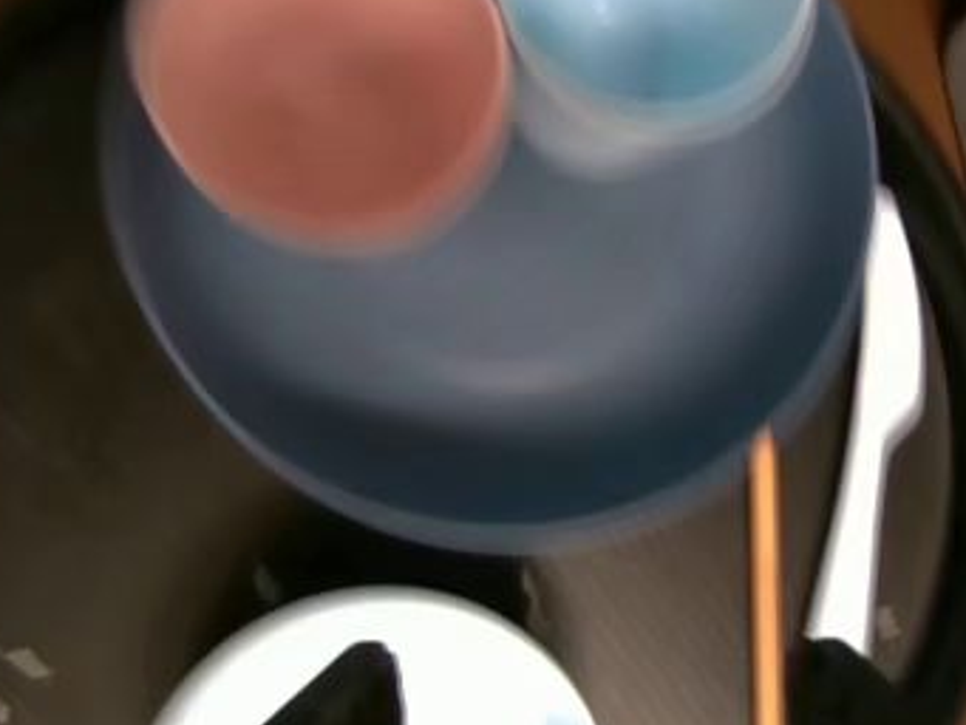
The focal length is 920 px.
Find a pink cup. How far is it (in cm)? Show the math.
Pixel: (318, 58)
Endpoints: (131, 55), (505, 55)
Size in the image = 505 - 131 = 374 px
True size ≈ 7.6 cm
Depth = focal length * true size / size in the image = 920 * 7.6 / 374 = 18.7 cm
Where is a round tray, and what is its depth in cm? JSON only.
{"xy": [29, 531], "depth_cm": 25.9}
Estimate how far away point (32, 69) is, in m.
0.259
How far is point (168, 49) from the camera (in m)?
0.188
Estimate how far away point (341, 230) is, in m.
0.192
